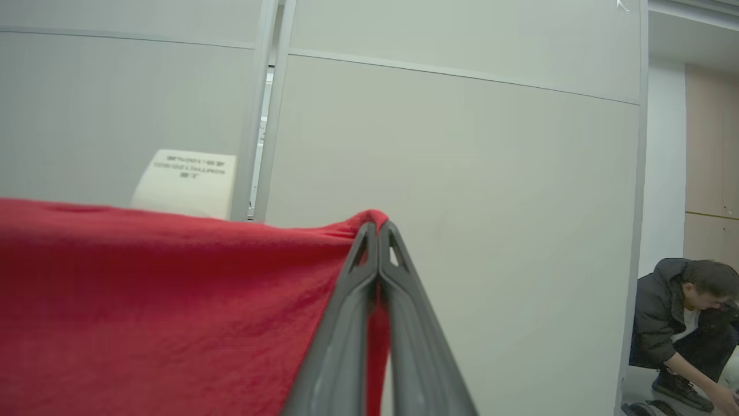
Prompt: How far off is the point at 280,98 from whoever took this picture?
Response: Looks like 72.5cm.

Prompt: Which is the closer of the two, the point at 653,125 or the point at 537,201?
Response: That would be the point at 537,201.

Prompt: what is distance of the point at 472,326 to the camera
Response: I'd estimate 72.5cm.

